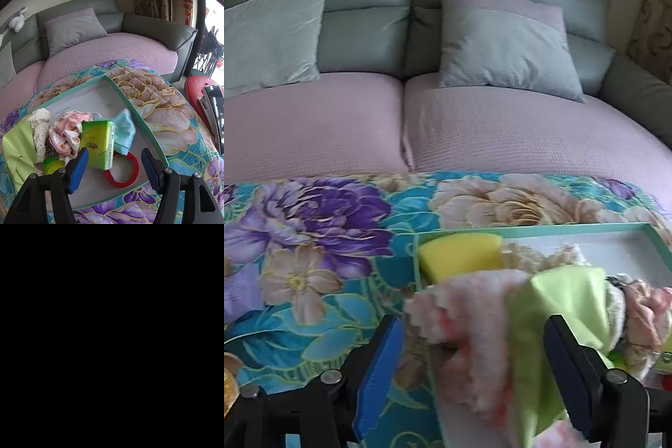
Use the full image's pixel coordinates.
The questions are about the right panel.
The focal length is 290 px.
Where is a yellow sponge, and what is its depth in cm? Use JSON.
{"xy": [461, 255], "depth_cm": 23.9}
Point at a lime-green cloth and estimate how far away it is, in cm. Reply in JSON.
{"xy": [573, 301], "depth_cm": 16.8}
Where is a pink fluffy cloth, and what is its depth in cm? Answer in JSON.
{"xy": [472, 347], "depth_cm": 16.2}
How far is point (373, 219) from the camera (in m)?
0.292
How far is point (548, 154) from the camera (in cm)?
46.7
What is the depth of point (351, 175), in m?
0.343
